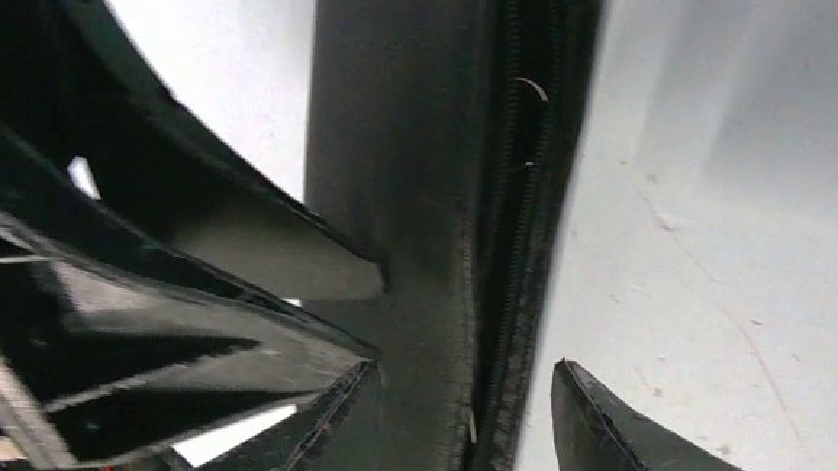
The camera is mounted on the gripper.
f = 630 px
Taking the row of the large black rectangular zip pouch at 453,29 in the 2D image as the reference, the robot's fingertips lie below it.
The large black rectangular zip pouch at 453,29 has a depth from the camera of 17.1 centimetres.
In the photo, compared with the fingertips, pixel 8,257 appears higher.
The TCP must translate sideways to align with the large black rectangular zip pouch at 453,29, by 0.4 centimetres left.
